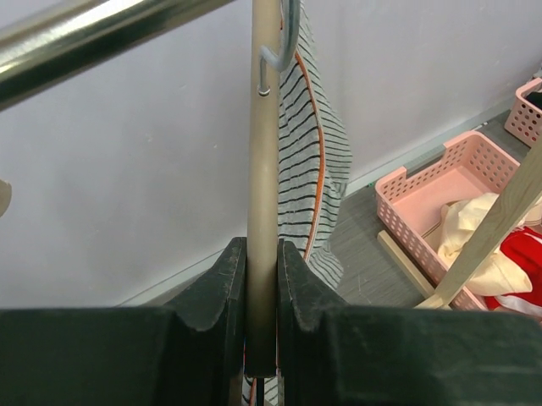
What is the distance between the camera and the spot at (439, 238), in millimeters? Estimated at 598 millimeters.
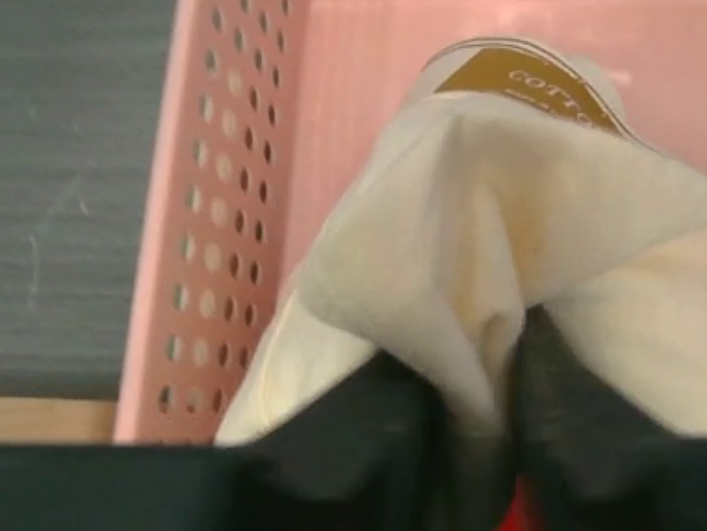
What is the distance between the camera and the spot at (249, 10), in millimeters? Estimated at 283 millimeters.
